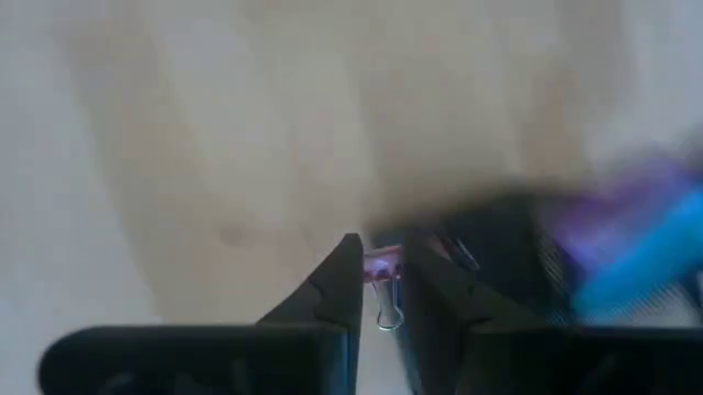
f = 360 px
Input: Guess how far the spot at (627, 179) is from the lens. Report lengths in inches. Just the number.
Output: 9.1
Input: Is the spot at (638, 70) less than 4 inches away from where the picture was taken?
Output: no
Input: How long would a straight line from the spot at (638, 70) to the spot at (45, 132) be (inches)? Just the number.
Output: 13.6
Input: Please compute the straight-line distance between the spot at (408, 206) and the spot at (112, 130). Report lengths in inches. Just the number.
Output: 6.4
